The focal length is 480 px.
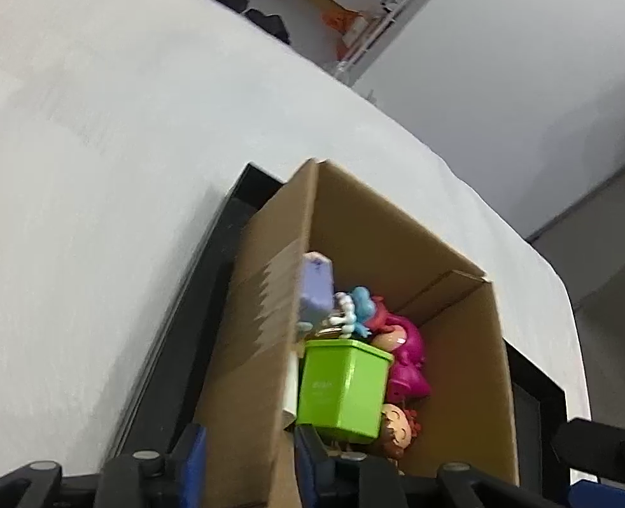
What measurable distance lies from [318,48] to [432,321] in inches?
75.16

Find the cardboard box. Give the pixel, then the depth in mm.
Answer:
(386, 254), 297 mm

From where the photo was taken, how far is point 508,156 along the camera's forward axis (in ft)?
5.207

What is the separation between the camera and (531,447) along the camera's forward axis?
0.416 m

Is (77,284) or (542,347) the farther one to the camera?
(542,347)

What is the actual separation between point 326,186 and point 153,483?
0.664ft

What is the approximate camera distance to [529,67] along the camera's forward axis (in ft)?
4.475

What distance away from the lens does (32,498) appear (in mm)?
66

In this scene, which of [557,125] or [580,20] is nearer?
[580,20]

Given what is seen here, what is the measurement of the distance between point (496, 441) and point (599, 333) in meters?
0.771

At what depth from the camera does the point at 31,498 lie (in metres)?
0.066

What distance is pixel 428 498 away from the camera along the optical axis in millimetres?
89

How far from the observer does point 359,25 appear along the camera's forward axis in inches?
76.29

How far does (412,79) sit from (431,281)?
1350mm

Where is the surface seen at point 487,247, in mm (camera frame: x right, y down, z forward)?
(242, -14, 624)

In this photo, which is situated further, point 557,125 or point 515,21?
point 557,125

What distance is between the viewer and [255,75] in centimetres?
51.5

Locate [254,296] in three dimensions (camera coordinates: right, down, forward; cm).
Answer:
(-2.7, 2.0, 22.2)
